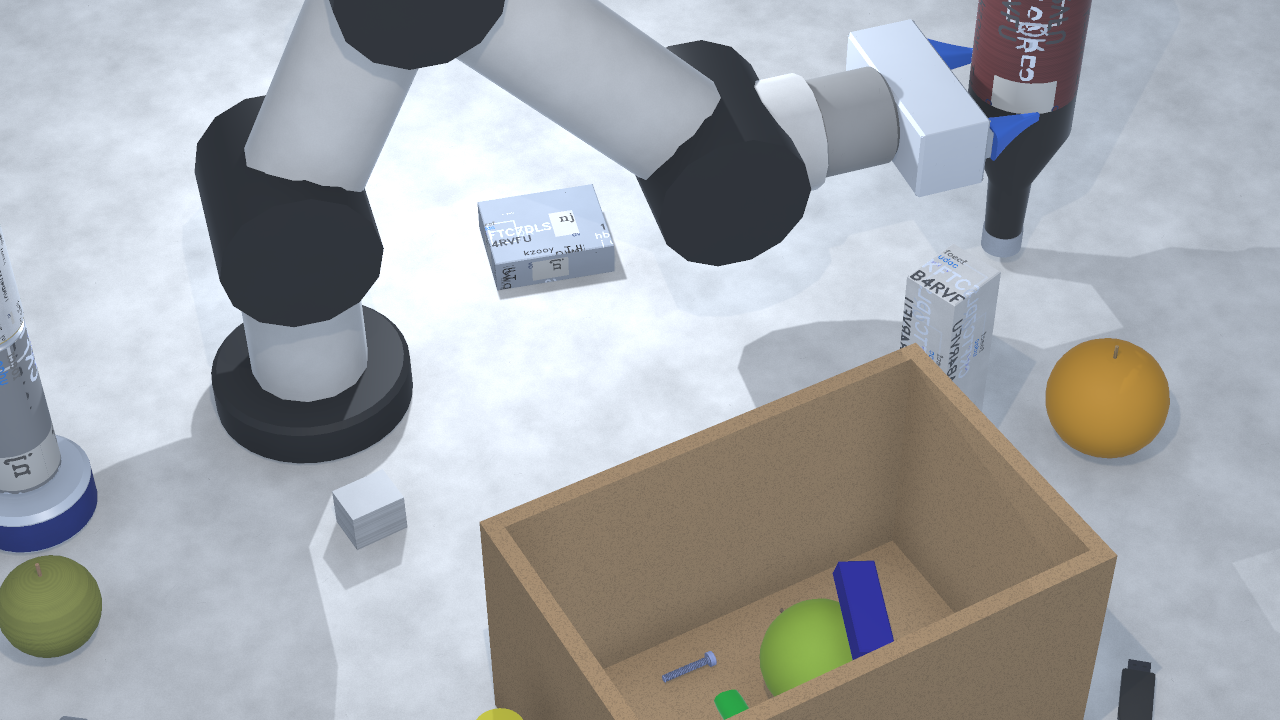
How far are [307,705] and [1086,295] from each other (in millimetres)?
656

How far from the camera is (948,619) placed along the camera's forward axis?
4.056 feet

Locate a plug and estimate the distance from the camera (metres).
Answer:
(1136,691), 1.403 metres

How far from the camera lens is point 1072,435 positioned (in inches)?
60.06

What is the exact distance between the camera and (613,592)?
1.379m

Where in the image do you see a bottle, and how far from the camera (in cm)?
(1025, 80), 154.8 cm

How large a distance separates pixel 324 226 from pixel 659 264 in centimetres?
34.8

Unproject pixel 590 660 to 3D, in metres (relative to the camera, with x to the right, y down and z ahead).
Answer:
(-0.027, 0.162, 1.218)

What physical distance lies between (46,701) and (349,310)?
32.2 cm

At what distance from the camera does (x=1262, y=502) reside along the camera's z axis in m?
1.526

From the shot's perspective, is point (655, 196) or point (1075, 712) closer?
point (1075, 712)

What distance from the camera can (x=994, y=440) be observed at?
133.4 centimetres

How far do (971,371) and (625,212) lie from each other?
1.256 ft

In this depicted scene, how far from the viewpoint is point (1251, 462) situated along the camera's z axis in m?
1.553

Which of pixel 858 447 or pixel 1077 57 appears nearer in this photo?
pixel 858 447

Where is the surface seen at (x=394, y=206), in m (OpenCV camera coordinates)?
(-0.191, -0.119, 1.757)

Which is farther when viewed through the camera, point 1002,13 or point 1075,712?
point 1002,13

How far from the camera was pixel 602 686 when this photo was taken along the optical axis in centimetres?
120.5

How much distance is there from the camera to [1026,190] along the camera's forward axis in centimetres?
164.8
